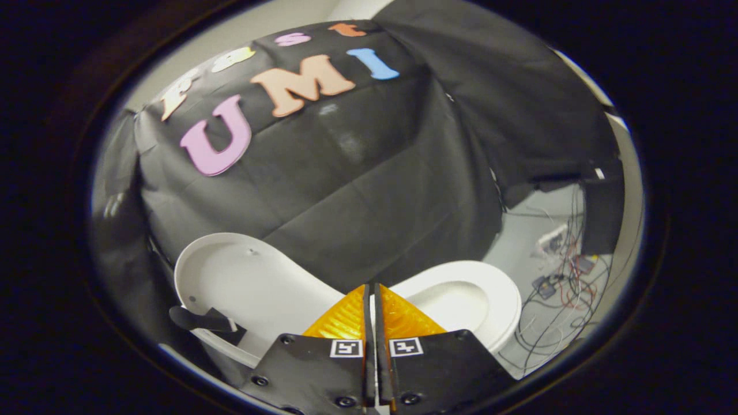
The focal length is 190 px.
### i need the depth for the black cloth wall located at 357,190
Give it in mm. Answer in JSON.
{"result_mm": 691}

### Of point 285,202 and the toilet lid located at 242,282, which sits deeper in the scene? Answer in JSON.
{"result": "point 285,202"}

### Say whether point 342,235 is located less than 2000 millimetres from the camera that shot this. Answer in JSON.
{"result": true}

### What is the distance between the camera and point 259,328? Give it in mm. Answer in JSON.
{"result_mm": 239}

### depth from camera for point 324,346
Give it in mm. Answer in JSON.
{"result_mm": 61}

